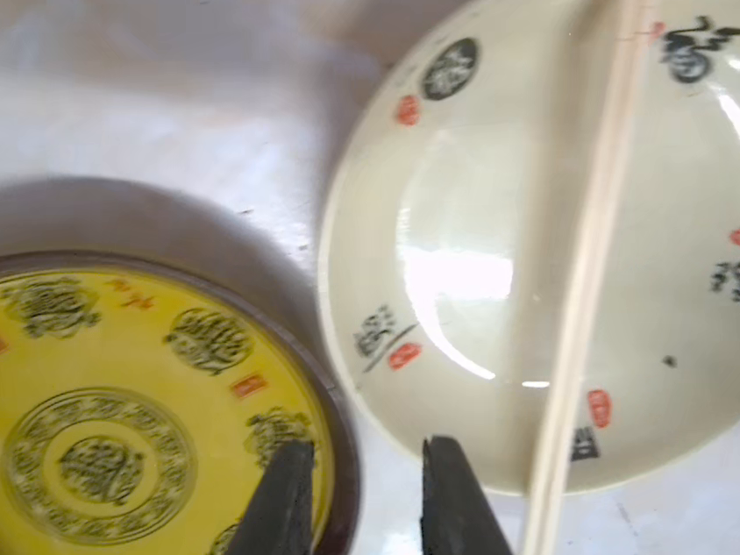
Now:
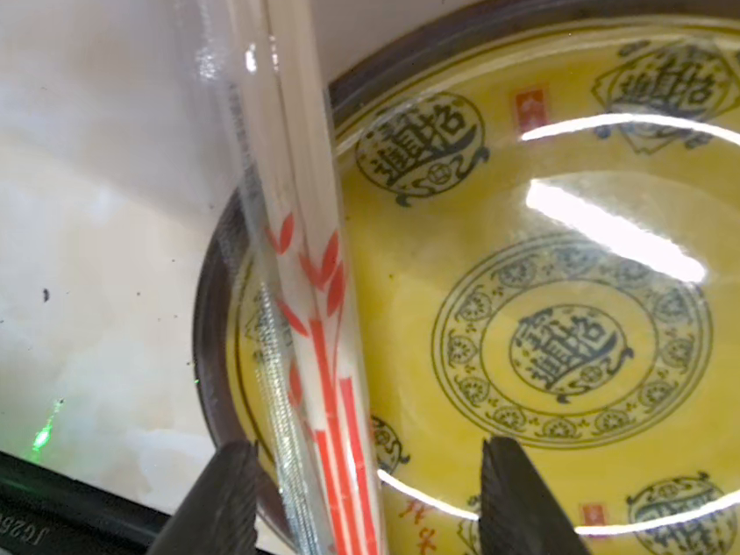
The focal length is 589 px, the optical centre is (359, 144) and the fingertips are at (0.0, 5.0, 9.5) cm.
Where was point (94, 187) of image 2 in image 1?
out of view
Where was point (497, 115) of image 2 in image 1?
out of view
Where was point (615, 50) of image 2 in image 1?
out of view
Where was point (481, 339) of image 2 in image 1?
[42, 482]
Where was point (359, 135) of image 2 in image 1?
out of view
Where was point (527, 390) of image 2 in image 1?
[92, 505]
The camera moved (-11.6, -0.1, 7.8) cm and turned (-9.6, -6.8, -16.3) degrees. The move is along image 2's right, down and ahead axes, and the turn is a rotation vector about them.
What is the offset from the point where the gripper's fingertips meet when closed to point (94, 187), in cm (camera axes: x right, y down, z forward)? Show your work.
In image 1: out of view, so can't triangulate
Estimated depth ≈ 11.9 cm
Right of the camera = (x − centre x) × depth ÷ focal length = (94 − 359) × 11.9 ÷ 589 = -5.4 cm
Down from the camera = (y − centre y) × depth ÷ focal length = (187 − 144) × 11.9 ÷ 589 = 0.9 cm
From the fingertips = (right, down, depth) − fingertips = (-5.4, 0.9, 11.9) − (0.0, 5.0, 9.5) = (-5.4, -4.1, 2.4) cm
Would the fingertips close on that exact spot? no
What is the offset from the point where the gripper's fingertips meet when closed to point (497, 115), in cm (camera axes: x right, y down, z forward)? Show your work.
In image 1: out of view, so can't triangulate
Estimated depth ≈ 9.6 cm
Right of the camera = (x − centre x) × depth ÷ focal length = (497 − 359) × 9.6 ÷ 589 = 2.2 cm
Down from the camera = (y − centre y) × depth ÷ focal length = (115 − 144) × 9.6 ÷ 589 = -0.5 cm
From the fingertips = (right, down, depth) − fingertips = (2.2, -0.5, 9.6) − (0.0, 5.0, 9.5) = (2.2, -5.5, 0.1) cm
Would the fingertips close on that exact spot? no
